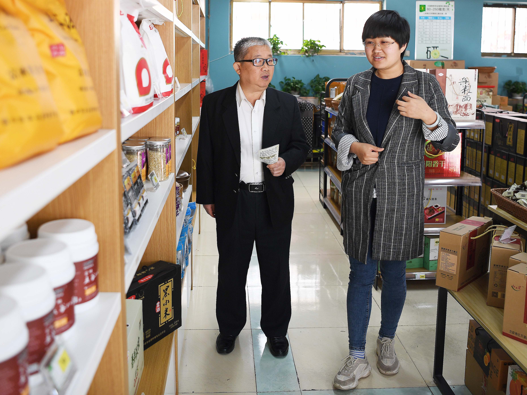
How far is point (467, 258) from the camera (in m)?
2.517
